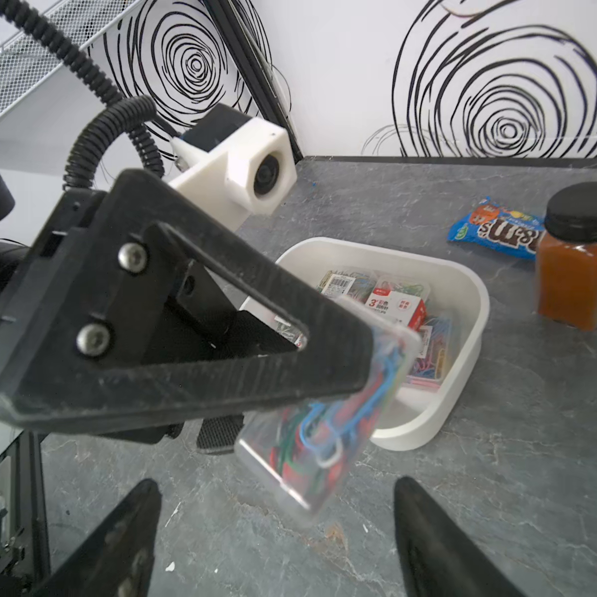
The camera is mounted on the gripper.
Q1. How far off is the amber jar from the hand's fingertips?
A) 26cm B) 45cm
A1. A)

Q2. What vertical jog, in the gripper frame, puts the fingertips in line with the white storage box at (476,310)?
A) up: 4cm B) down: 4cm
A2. B)

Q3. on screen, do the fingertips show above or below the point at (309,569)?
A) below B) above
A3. B)

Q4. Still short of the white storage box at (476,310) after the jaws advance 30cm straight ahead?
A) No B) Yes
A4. A)

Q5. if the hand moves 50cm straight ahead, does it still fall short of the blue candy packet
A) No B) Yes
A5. A)

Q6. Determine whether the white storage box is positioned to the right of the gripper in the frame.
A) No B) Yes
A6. B)

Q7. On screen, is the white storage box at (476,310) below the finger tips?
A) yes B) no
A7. B)

